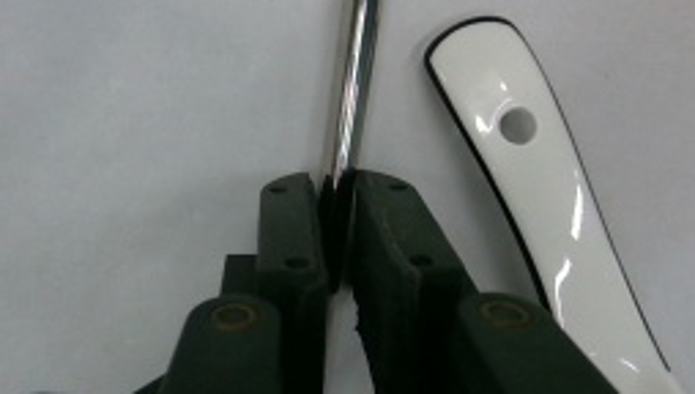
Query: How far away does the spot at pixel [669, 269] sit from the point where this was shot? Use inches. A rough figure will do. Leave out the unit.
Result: 5
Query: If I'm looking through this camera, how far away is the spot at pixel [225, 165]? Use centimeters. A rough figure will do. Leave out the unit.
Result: 11
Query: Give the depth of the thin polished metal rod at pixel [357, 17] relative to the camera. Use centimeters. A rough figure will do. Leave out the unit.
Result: 11
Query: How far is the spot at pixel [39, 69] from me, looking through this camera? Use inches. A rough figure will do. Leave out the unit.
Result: 4
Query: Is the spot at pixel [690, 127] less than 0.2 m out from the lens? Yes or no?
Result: yes
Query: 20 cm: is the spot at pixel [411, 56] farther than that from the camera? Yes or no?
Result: no
